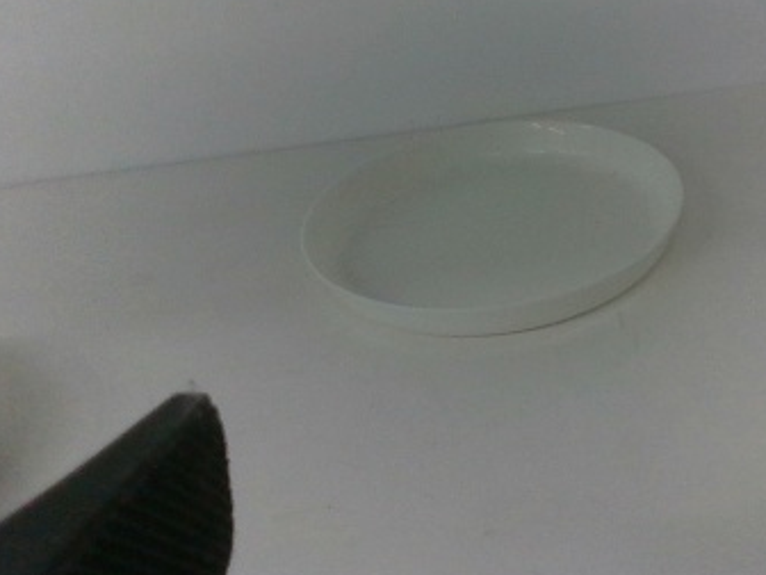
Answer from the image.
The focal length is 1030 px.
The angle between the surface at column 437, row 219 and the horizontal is 1°.
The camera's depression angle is 33°.
